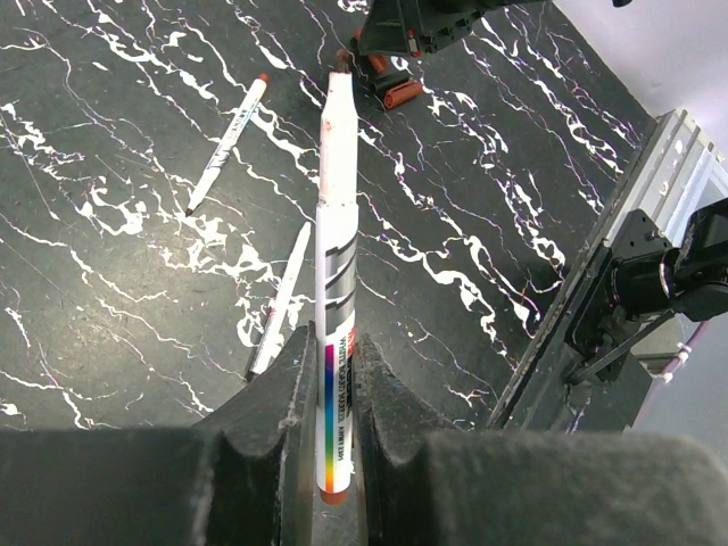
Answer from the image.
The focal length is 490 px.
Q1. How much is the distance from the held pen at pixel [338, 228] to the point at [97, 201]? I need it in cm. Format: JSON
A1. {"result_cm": 27.2}

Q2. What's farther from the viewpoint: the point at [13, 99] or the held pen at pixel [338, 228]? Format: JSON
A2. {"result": "point at [13, 99]"}

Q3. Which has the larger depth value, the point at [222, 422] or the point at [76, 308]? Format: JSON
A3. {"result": "point at [76, 308]"}

